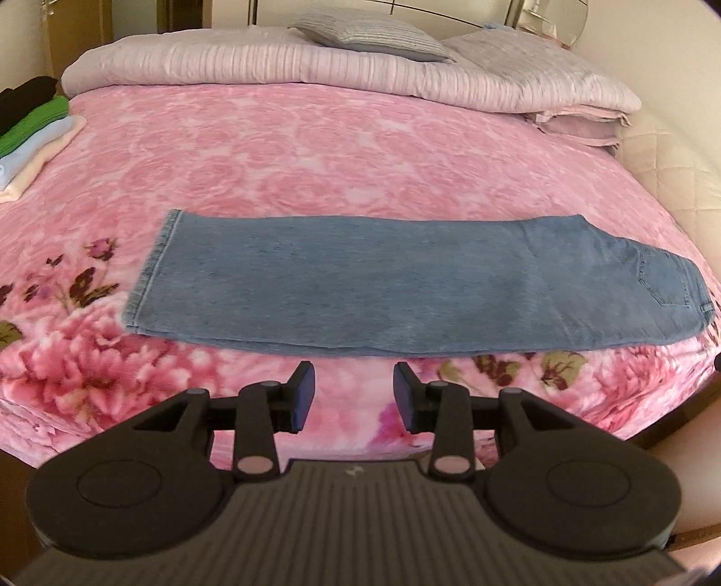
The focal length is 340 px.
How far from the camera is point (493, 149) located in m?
0.680

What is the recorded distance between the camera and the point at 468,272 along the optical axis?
0.367 meters

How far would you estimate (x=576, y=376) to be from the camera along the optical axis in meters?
0.309

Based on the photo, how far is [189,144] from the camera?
0.515 meters

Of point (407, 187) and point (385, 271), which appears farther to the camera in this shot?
point (407, 187)

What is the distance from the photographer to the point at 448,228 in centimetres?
41.6

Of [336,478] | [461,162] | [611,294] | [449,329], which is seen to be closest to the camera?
[336,478]

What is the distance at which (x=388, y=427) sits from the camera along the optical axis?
26.3 centimetres

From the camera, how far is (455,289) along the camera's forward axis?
1.144 feet

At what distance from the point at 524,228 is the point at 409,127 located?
36.2 centimetres

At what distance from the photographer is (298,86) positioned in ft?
2.418

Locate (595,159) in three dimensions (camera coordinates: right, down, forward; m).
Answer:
(0.789, -0.425, 0.840)

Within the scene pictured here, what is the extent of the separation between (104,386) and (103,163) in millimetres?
455

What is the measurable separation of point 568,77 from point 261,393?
116.2 centimetres

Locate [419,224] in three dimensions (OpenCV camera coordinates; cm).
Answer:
(7.9, -8.0, 41.4)

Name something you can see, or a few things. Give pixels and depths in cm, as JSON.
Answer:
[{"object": "jeans", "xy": [406, 288], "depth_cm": 34.0}, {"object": "pink floral blanket", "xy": [316, 148], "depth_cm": 54.4}]

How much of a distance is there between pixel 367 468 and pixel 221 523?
3.1 centimetres

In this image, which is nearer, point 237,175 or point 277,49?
point 237,175
